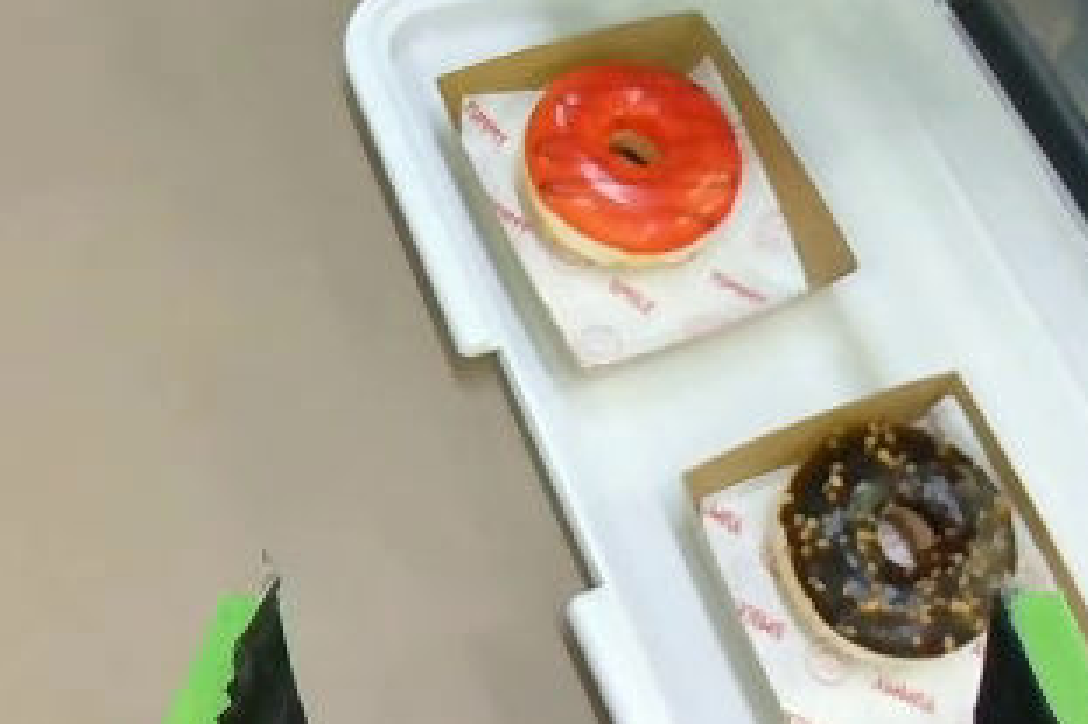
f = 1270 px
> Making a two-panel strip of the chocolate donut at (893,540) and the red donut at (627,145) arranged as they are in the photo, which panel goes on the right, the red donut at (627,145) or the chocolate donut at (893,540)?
the chocolate donut
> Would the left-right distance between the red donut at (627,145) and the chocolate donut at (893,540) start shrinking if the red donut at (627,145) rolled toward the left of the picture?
no
